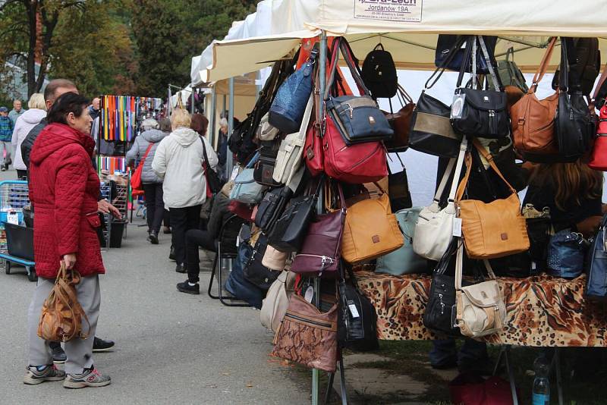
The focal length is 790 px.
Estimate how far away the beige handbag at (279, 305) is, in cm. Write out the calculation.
Endpoints: (290, 271), (264, 327)
True size ≈ 40.1 cm
Size in the image = √((290 - 264)² + (327 - 271)²) = 62 px
Depth = focal length · true size / size in the image = 790 · 40.1 / 62 = 511.0 cm
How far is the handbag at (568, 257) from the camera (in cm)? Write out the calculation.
Endpoints: (568, 229), (568, 279)
True size ≈ 29.9 cm
Size in the image = 279 - 229 = 50 px
Depth = focal length · true size / size in the image = 790 · 29.9 / 50 = 472.4 cm
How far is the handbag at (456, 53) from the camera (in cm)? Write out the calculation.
Endpoints: (435, 50), (494, 55)
True size ≈ 34.7 cm
Size in the image = √((494 - 435)² + (55 - 50)²) = 59 px
Depth = focal length · true size / size in the image = 790 · 34.7 / 59 = 464.6 cm
